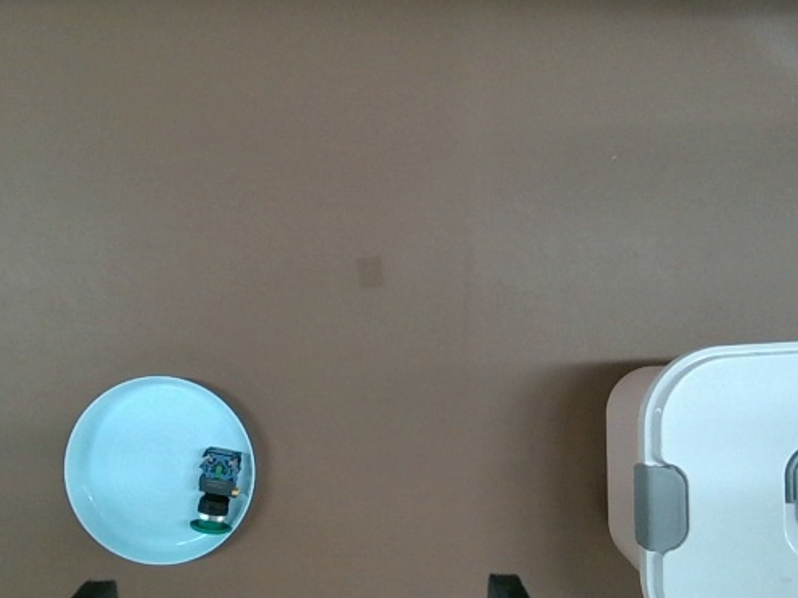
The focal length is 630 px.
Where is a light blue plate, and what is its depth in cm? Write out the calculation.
Pixel: (135, 449)
Opposite edges: (160, 376), (160, 563)
Size in the image = 563 - 376 = 187 px
Physical size ≈ 18.3 cm
Depth = focal length * physical size / size in the image = 630 * 18.3 / 187 = 61.7 cm
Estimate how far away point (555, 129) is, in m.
0.61
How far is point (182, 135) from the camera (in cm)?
60.9
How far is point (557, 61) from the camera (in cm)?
60.6
